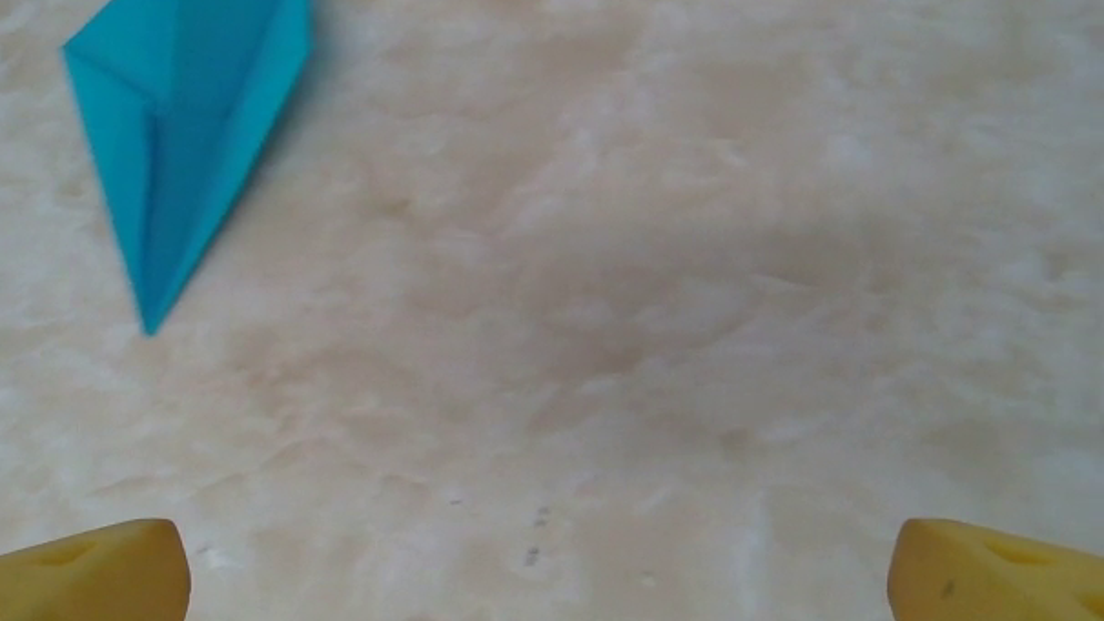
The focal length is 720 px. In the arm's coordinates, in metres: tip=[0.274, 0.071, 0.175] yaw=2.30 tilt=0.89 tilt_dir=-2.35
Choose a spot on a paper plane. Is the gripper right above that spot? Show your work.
Paper plane: at (184, 68)
Going straight down, the gripper lands at: (579, 598)
Offset right in the picture ≈ -0.160 m
Offset up in the picture ≈ 0.208 m
Picture right, in the arm's axes = (cos(yaw), sin(yaw)) = (cos(2.30), sin(2.30)) = (-0.666, 0.746)
Picture up, in the arm's axes = (-sin(yaw), cos(yaw)) = (-0.746, -0.666)
Move = offset right × picture right + offset up × picture up = -0.160 × (-0.666, 0.746) + 0.208 × (-0.746, -0.666) = (-0.049, -0.258) m
Target = tip + move = (0.274, 0.071) + (-0.049, -0.258) = (0.225, -0.187) m
Length of the move = √((-0.049)² + (-0.258)²) = 0.263 m
Lined up (within 0.02 m)? 0.263 ≥ 0.02, so no
